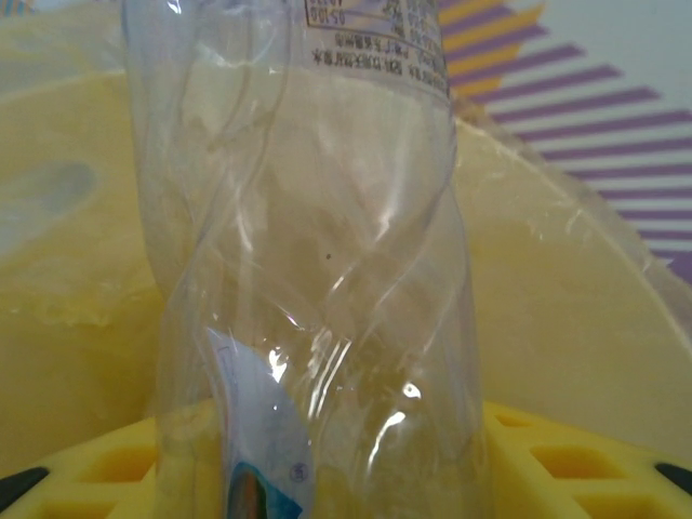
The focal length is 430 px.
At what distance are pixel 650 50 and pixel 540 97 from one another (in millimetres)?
32

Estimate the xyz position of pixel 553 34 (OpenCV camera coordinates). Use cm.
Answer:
(6.5, -7.0, 12.9)

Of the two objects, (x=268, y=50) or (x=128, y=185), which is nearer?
(x=268, y=50)

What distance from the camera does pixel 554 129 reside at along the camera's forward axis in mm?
148

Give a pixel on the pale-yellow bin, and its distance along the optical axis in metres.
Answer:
(562,281), 0.161 metres

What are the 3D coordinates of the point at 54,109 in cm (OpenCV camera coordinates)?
(-9.2, -4.9, 13.5)

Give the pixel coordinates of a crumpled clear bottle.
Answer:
(314, 270)

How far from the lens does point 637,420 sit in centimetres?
14.0

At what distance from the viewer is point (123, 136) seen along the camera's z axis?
15.3 centimetres

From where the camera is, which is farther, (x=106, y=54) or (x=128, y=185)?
(x=128, y=185)

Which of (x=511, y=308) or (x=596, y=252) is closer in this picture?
(x=596, y=252)

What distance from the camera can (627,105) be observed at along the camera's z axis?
130 millimetres

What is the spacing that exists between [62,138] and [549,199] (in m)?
0.174

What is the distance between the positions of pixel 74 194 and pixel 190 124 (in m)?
0.055

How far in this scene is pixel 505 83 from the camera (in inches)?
5.82

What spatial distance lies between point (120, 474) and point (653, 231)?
0.174 meters

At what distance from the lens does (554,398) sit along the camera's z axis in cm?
16.8

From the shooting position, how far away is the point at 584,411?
156 mm

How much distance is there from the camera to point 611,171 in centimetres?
14.6
